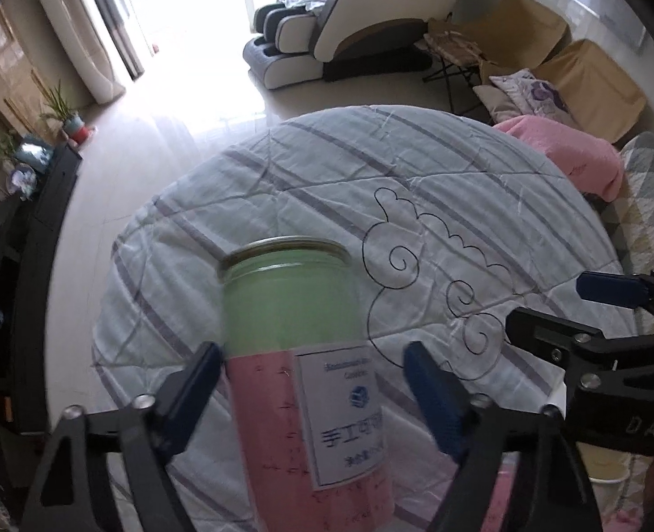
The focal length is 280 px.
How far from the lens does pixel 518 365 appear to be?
14.8cm

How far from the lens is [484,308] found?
0.162m

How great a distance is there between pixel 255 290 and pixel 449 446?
0.085m

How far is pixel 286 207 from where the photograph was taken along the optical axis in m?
0.181

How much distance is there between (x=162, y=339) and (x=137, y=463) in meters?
0.121

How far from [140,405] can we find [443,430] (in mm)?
92

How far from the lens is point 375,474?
0.277ft

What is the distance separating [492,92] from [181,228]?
48.50 inches

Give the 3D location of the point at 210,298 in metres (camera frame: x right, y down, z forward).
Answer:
(-0.071, 0.020, 0.157)

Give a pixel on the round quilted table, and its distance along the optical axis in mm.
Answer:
[429,191], 191 mm

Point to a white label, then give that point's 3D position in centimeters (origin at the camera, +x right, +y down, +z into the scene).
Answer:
[303,379], at (-0.8, 3.9, 8.8)

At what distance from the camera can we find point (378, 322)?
0.157m

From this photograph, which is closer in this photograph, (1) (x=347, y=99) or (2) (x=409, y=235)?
(2) (x=409, y=235)

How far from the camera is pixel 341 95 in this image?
1.288 metres

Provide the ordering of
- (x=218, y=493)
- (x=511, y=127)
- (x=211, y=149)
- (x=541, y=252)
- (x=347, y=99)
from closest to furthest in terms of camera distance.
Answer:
1. (x=218, y=493)
2. (x=541, y=252)
3. (x=511, y=127)
4. (x=211, y=149)
5. (x=347, y=99)

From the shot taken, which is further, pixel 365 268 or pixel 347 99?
pixel 347 99

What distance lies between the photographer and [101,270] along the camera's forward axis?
896 mm

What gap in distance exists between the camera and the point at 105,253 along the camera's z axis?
92.4 centimetres

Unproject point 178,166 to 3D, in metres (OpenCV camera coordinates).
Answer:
(-0.688, -0.472, 1.100)
